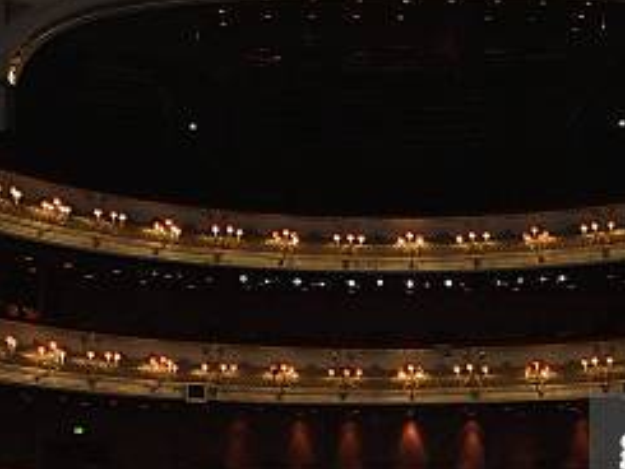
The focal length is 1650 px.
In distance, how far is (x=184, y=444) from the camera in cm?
4156

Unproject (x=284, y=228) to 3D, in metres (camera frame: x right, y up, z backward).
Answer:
(-0.71, 0.16, -42.63)

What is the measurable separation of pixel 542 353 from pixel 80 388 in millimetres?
11496

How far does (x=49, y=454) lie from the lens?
40.4 meters

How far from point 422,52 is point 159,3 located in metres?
7.39

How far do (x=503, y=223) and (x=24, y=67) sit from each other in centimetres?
1301

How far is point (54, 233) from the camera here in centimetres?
3920

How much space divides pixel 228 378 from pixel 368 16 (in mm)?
10319

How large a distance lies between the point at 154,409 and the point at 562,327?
10648 millimetres

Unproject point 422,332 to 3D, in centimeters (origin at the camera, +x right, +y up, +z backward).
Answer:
(286, -256, -4308)

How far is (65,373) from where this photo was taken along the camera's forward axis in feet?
127

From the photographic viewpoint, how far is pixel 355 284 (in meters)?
42.6

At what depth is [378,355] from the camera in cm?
4194

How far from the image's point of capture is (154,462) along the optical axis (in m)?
41.3

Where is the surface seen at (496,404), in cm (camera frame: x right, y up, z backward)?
(457, -422, -4092)

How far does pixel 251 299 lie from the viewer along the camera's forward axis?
4328 centimetres

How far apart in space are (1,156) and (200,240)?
17.7 feet

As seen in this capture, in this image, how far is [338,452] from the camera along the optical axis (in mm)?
41775
